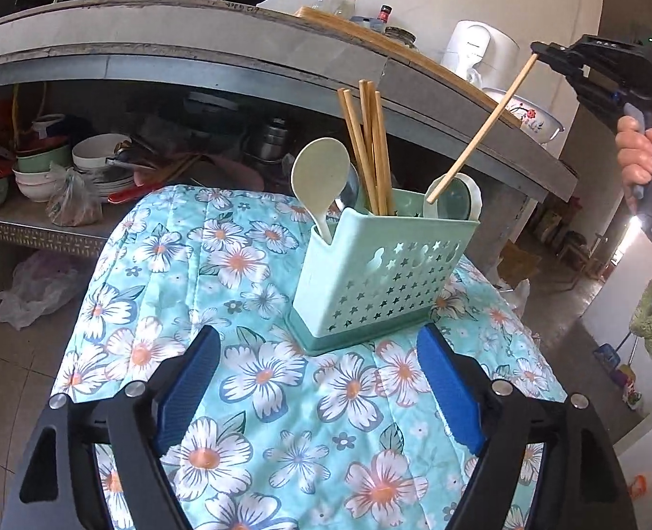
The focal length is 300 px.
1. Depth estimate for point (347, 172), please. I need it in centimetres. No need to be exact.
It's roughly 26 centimetres from the lens.
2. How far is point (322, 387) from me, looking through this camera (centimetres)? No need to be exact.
24 centimetres.
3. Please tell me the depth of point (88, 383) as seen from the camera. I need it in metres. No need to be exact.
It's roughly 0.16 metres from the lens.
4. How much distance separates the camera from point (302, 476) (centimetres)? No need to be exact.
Point (302, 476) sits about 17 centimetres away.
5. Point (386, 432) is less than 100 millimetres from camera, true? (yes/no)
No
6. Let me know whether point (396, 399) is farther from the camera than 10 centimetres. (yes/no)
Yes
